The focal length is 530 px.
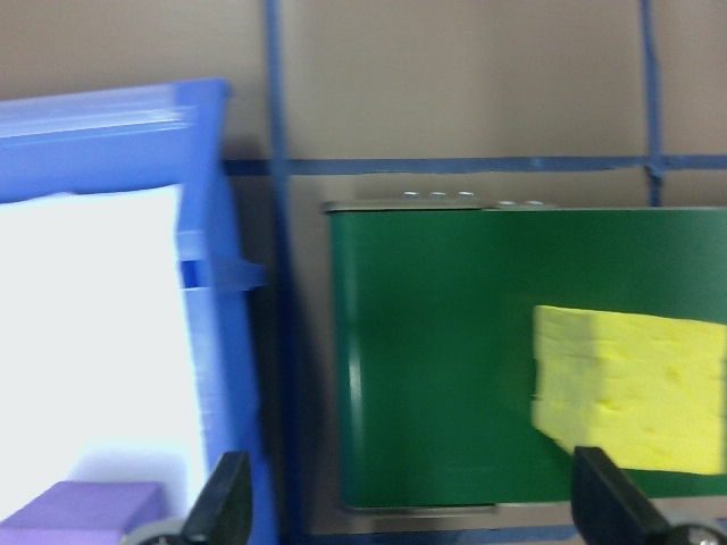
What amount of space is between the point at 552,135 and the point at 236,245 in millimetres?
210

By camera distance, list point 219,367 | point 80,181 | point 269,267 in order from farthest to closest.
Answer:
point 269,267 > point 80,181 > point 219,367

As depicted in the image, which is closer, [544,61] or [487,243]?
[487,243]

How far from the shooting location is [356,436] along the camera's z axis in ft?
0.863

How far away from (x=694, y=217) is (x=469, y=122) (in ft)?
0.456

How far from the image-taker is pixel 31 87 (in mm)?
326

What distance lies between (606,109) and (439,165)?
11.3 centimetres

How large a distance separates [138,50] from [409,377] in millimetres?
261

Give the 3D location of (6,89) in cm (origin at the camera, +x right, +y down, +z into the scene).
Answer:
(-22.5, -11.5, 32.6)

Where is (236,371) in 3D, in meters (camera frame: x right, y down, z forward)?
(-0.058, 0.044, 0.231)

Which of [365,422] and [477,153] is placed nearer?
[365,422]

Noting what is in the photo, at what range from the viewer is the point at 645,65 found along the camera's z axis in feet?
1.106

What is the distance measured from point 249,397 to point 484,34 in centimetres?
26.2

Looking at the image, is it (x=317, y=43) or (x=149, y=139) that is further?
(x=317, y=43)

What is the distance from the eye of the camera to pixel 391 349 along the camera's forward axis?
26.3 cm

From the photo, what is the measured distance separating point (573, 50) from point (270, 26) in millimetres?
193

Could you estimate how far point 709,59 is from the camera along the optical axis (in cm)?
33.8

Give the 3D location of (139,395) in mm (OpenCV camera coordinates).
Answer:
(-128, 69, 294)

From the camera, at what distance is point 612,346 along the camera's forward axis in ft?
0.753

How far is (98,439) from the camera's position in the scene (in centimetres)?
29.3

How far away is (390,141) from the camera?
0.332 metres

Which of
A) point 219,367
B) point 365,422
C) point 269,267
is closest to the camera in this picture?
point 219,367

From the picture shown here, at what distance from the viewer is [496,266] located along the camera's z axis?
264 millimetres
